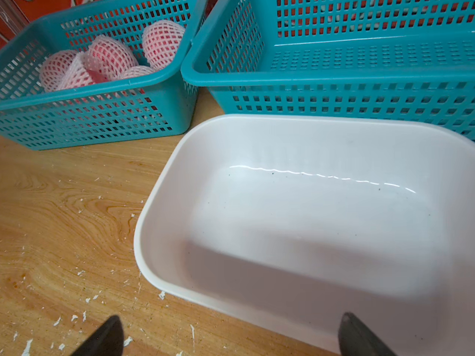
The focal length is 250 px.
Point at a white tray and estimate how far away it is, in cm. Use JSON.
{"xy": [303, 220], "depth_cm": 24.1}
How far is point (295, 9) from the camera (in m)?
0.38
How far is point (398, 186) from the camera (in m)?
0.23
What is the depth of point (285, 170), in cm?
27.4
